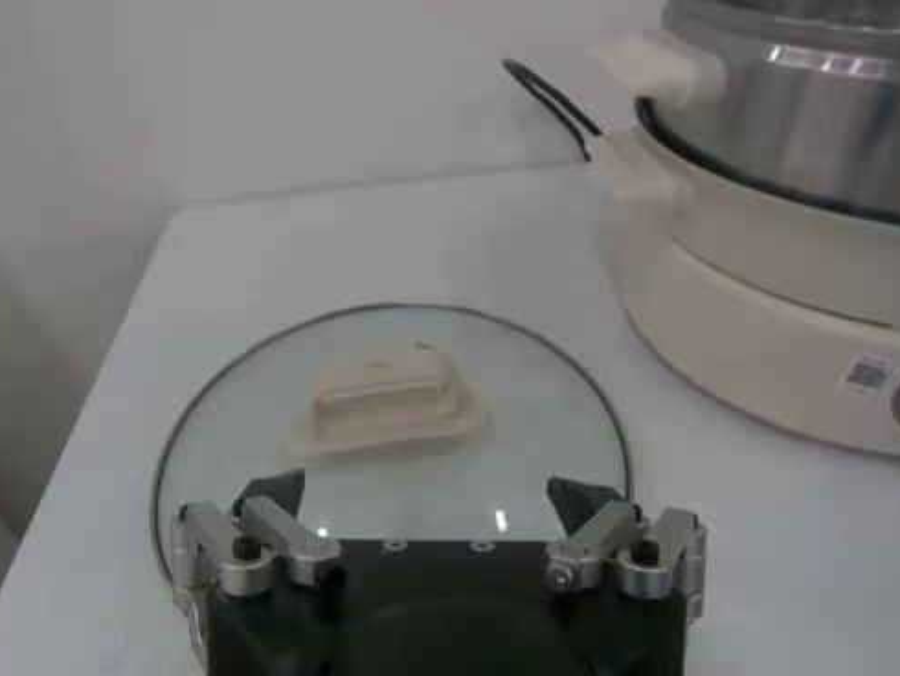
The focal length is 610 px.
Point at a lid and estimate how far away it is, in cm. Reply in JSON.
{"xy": [449, 480], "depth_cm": 33.7}
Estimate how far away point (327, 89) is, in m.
0.57
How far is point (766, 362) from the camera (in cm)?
32.8
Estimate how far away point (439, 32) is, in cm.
55.1
